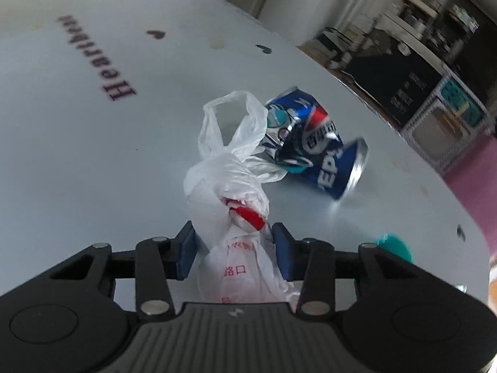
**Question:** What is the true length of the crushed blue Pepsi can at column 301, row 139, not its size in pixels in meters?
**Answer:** 0.095 meters

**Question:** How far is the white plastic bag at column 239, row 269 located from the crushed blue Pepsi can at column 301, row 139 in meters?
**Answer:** 0.130 meters

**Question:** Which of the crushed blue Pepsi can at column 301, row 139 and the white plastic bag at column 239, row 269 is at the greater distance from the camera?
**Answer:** The crushed blue Pepsi can

